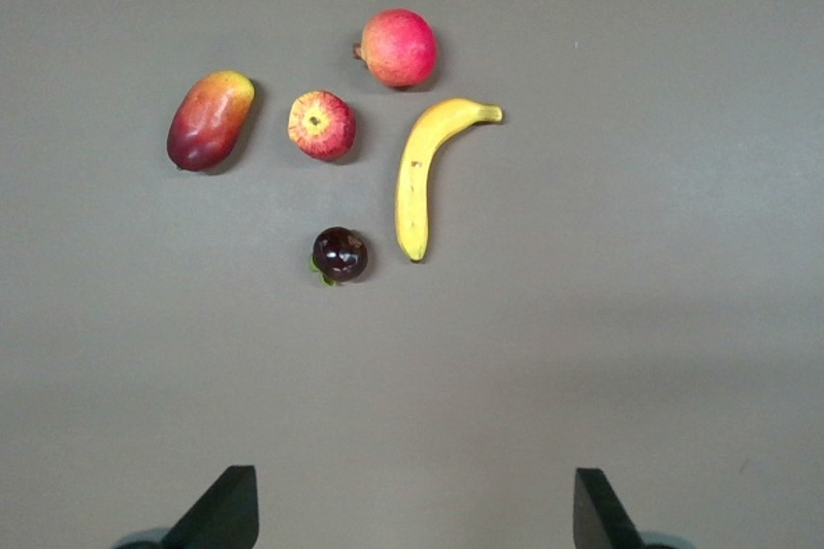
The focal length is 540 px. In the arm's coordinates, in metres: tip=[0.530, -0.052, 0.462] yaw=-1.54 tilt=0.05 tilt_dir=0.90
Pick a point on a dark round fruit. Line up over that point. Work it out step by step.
Dark round fruit: at (341, 250)
Where the gripper would land: (455, 321)
Gap right in the picture ≈ -0.120 m
Gap up in the picture ≈ 0.086 m
Picture right, in the arm's axes = (cos(yaw), sin(yaw)) = (cos(-1.54), sin(-1.54)) = (0.031, -1.000)
Picture up, in the arm's axes = (-sin(yaw), cos(yaw)) = (1.000, 0.031)
Move = gap right * picture right + gap up * picture up = -0.120 * (0.031, -1.000) + 0.086 * (1.000, 0.031) = (0.082, 0.123) m
Target = tip + move = (0.530, -0.052) + (0.082, 0.123) = (0.612, 0.071) m
Length of the move = sqrt(0.082^2 + 0.123^2) = 0.148 m
Lined up already (within 0.02 m)? 0.148 >= 0.02, so no
